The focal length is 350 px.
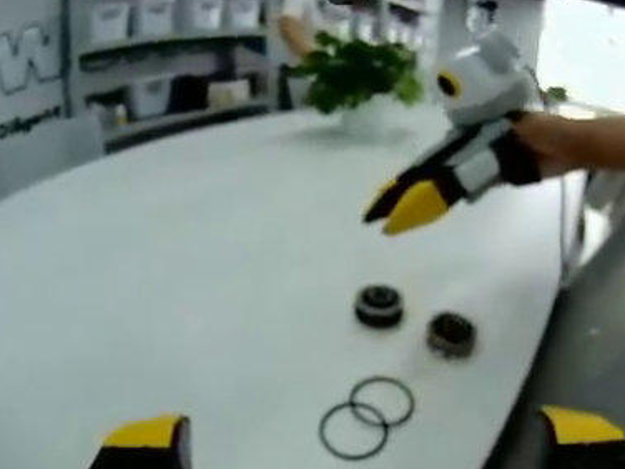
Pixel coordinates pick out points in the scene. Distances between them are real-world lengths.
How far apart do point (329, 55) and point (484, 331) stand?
2.720 feet

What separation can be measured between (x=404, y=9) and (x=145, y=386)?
4357 millimetres

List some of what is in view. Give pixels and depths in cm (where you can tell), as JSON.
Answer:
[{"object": "potted plant", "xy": [353, 75], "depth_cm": 84.1}, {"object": "rings", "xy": [369, 416]}]

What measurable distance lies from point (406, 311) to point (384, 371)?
0.244 ft

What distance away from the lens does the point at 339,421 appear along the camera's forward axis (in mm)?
209

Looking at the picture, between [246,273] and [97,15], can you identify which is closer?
[246,273]

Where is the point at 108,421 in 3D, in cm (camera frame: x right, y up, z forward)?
(-15.6, -13.3, 20.4)

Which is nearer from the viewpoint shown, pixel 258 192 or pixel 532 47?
pixel 258 192

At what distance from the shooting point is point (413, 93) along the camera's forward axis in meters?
0.899

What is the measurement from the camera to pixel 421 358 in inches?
9.97

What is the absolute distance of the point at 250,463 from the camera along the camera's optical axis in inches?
7.20

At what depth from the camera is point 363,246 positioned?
0.413 meters

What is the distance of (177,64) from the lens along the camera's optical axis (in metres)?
2.414

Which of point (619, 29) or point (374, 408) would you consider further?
point (619, 29)

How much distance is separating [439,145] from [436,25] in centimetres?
465.1

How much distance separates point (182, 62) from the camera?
7.974 ft

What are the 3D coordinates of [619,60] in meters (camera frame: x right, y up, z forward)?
(3.832, 2.382, 2.858)

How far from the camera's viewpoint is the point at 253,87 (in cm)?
293.2
